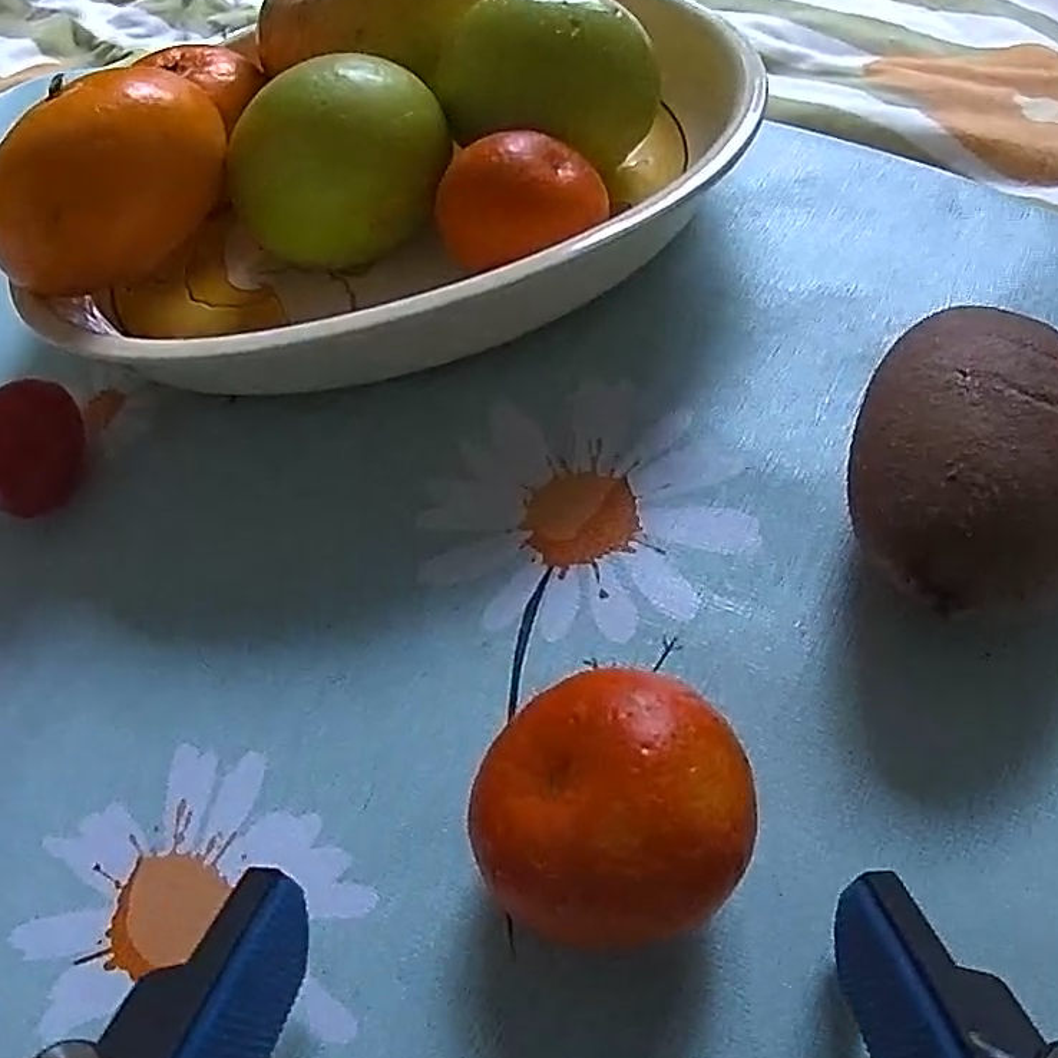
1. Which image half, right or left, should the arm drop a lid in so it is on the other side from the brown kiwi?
left
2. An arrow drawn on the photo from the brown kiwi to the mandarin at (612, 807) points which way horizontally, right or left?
left
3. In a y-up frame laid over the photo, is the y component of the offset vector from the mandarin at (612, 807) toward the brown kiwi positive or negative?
positive
